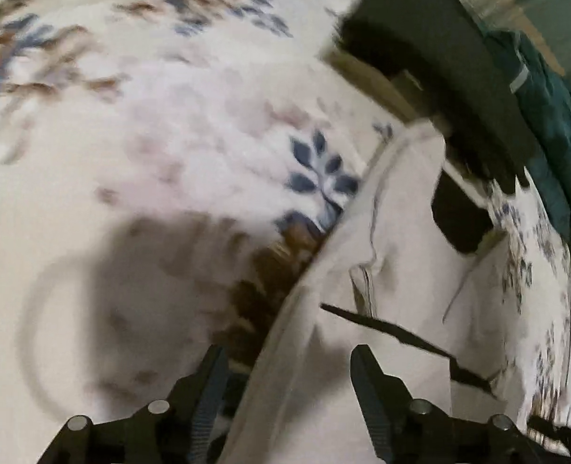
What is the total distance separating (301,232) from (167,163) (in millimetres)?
91

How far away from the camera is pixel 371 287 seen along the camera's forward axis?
0.189 metres

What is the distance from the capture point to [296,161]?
19.5 centimetres

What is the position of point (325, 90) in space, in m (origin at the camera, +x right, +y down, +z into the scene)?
(0.035, -0.126, 0.233)

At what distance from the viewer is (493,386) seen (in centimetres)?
23.7

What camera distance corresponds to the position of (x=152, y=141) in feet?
0.503

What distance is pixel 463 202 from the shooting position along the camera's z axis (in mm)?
286

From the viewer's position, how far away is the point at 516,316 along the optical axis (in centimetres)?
30.1

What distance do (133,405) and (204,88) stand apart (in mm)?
198

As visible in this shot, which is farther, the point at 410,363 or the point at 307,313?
the point at 410,363

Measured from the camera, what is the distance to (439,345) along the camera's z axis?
0.208 m

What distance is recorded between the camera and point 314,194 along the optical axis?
19.3cm

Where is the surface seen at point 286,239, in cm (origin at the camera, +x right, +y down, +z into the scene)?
(0.1, 0.4, 17.4)

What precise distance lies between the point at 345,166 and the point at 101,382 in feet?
0.699

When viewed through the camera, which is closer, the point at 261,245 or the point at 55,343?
the point at 55,343

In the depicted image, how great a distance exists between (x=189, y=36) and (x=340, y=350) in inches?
10.03

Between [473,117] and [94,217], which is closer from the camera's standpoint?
[94,217]

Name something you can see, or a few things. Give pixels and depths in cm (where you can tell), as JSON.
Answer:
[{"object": "small white garment", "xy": [332, 379], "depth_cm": 14.2}, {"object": "floral bedsheet", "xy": [96, 120], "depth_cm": 14.1}, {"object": "dark green cloth", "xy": [568, 143]}, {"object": "thin black strap", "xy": [407, 337], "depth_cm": 18.6}]
